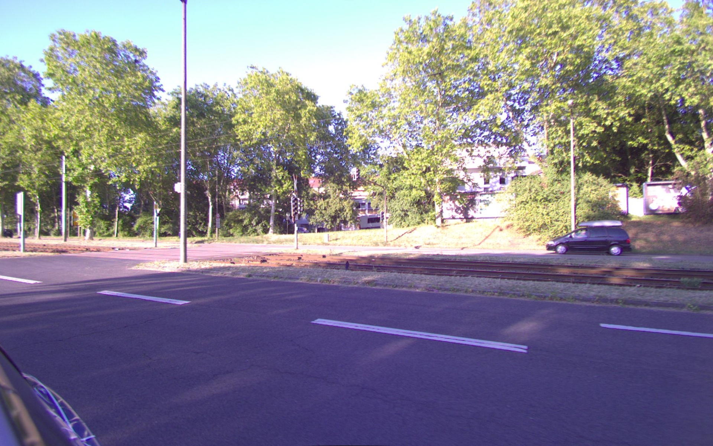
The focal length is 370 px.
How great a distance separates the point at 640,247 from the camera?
21.8 m

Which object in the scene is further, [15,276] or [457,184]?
[457,184]

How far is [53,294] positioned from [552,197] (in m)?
30.8

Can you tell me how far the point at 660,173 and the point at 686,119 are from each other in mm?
5951

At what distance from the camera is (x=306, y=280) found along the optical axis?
10.0 m

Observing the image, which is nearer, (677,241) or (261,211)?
(677,241)

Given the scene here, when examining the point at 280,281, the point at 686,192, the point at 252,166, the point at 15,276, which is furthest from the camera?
the point at 252,166

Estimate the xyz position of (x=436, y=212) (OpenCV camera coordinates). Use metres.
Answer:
(8.18, -0.85, 35.35)

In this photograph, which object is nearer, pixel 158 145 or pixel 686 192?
pixel 686 192

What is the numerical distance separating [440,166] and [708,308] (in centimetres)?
3315

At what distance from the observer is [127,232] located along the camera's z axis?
67.5 metres

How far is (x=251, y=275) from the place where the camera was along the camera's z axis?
1097 centimetres

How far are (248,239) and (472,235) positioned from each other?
2664cm

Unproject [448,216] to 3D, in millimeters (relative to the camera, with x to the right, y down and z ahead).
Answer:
(10908, -571, 41498)

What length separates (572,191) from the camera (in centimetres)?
2725

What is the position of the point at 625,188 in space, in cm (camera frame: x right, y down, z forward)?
(2518, -295, 3404)

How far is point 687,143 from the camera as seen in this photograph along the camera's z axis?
3421cm

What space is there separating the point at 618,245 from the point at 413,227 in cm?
2159

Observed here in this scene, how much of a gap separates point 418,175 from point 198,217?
38059 mm

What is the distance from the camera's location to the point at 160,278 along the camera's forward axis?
1113cm

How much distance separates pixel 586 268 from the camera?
45.1ft

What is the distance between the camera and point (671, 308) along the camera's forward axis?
650 centimetres

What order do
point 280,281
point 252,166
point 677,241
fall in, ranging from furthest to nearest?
point 252,166 > point 677,241 > point 280,281
